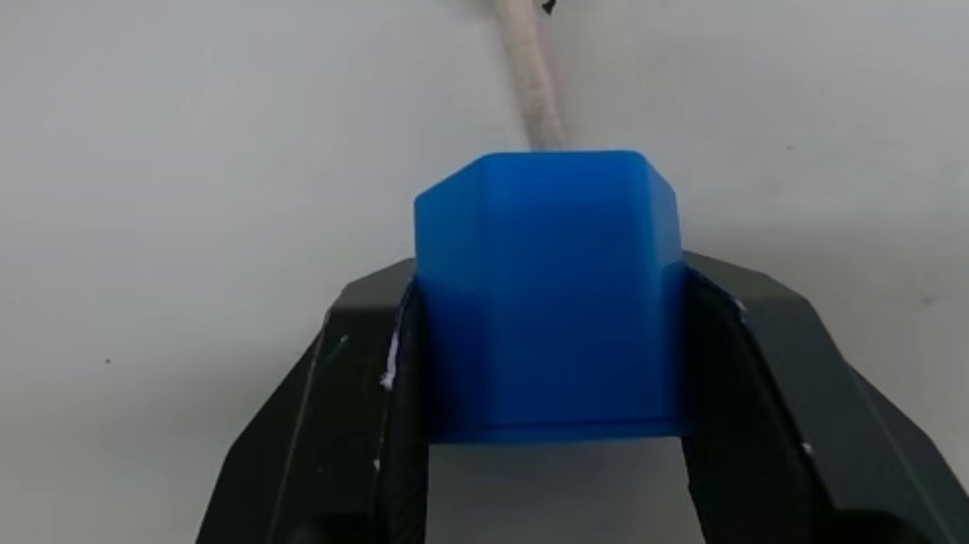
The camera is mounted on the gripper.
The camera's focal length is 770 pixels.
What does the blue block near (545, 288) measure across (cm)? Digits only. 2.8
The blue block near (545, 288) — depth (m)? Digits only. 0.077
